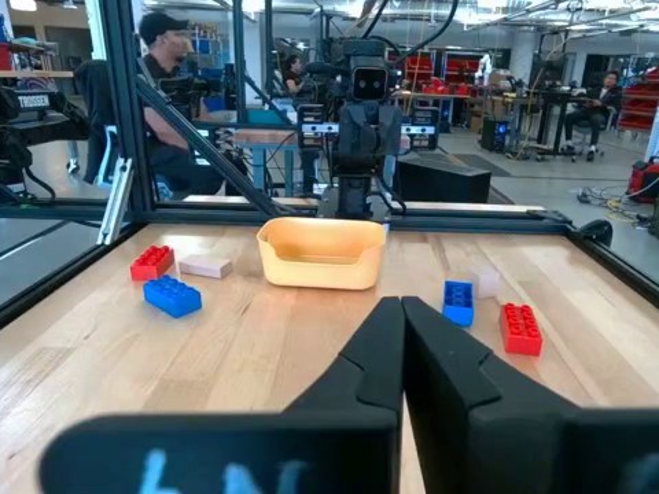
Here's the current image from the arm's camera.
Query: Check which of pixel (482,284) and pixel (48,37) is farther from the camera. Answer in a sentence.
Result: Checking pixel (482,284) against pixel (48,37), the farther from the camera turns out to be pixel (48,37).
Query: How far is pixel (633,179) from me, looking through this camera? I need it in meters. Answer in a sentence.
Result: The distance between the camera and pixel (633,179) comes out to 3.97m.
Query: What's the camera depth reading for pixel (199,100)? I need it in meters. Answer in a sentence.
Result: Pixel (199,100) appears at a camera distance of 2.10m.
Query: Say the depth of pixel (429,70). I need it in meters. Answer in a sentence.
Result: The depth of pixel (429,70) is 5.30m.
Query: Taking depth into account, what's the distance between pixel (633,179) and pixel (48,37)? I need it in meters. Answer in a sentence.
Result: As the crow flies, pixel (633,179) to pixel (48,37) is 5.71m.
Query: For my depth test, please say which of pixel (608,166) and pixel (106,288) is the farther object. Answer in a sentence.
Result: For pixel (608,166) versus pixel (106,288), the deeper object is pixel (608,166).
